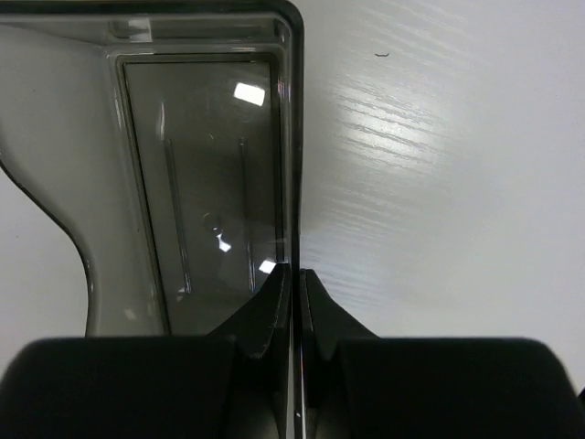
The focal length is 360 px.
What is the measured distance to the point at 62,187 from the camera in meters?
0.156

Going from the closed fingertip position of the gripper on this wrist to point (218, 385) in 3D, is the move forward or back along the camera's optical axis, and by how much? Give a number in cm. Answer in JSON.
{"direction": "back", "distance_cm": 11.7}

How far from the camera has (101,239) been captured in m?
0.167

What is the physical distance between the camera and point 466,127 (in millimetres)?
150

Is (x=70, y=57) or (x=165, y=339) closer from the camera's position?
(x=165, y=339)

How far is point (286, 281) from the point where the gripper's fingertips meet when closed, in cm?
2.7

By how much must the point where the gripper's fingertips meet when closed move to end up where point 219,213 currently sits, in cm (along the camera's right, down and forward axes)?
(-3.3, -2.6, 1.4)

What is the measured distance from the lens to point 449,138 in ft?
0.497

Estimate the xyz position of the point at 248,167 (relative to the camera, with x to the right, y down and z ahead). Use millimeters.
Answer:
(-22, -24, 155)

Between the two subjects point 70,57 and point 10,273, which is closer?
point 70,57

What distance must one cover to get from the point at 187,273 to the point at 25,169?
8.2 cm

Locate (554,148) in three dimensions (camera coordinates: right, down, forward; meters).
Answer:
(0.110, -0.033, 0.154)

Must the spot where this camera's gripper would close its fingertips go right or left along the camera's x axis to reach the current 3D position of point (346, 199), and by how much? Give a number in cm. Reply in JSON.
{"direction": "right", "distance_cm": 2.4}

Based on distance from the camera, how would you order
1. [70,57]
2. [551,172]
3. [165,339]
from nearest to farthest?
[165,339], [70,57], [551,172]

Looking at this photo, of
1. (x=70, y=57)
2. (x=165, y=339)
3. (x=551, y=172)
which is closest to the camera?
(x=165, y=339)

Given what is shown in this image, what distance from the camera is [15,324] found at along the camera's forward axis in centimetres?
18.5

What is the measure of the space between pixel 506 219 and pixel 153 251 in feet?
0.550

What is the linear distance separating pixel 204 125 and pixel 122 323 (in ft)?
0.369

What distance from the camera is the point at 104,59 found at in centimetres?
13.9

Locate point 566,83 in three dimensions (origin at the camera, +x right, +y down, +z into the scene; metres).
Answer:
(0.108, -0.057, 0.144)

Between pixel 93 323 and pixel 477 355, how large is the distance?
20.0cm

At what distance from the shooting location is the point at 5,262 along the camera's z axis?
171 mm

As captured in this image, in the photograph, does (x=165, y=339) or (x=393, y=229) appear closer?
(x=165, y=339)

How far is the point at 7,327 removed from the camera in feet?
0.610

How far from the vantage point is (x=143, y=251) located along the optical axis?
0.561ft

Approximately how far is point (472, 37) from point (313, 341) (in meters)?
0.131

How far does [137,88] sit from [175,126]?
2.0cm
